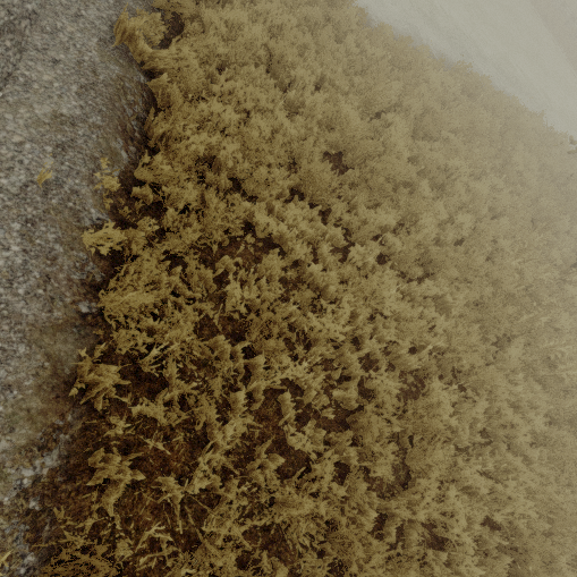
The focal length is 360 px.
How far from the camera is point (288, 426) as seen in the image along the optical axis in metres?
4.26

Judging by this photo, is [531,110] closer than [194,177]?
No

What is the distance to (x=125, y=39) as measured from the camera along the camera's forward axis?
4963 mm

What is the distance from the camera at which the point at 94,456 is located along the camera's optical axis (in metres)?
3.10

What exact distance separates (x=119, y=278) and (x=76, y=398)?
120cm

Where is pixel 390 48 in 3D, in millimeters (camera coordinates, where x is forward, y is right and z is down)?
(9789, 2715, -6383)

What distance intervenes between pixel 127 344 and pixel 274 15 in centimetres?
729

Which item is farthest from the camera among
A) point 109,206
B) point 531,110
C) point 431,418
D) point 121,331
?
point 531,110

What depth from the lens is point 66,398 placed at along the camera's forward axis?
3.14 metres

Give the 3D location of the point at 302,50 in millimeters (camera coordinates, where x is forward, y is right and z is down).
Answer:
(7819, 289, -5057)

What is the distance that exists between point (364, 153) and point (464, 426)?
4.94 m

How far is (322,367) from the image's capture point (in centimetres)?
488

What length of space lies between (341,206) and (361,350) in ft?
7.72

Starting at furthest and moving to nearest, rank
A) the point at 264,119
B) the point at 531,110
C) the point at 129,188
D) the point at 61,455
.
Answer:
the point at 531,110 → the point at 264,119 → the point at 129,188 → the point at 61,455

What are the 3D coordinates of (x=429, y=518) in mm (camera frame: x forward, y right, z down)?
(4653, 1821, 2987)

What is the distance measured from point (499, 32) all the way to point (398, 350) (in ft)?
79.3

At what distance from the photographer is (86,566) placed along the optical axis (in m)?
2.63

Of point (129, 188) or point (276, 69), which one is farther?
point (276, 69)

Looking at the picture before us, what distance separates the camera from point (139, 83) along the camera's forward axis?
16.7ft

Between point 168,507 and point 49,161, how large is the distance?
11.9 ft

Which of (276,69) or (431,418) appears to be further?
(276,69)

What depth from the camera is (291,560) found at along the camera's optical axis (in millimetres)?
3672

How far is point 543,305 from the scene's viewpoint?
757cm
